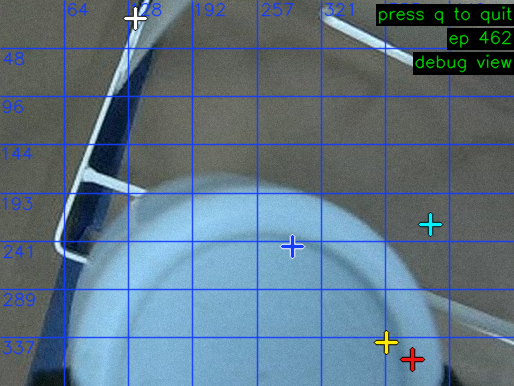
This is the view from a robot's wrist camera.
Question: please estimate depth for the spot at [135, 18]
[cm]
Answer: 27.0 cm.

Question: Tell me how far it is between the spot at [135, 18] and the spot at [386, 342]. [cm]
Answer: 16.9 cm.

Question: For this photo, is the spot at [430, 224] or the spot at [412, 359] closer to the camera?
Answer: The spot at [412, 359].

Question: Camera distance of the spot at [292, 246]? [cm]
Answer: 13.6 cm.

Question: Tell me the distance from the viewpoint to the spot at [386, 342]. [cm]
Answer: 13.7 cm.

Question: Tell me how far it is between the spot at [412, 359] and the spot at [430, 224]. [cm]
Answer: 16.2 cm.

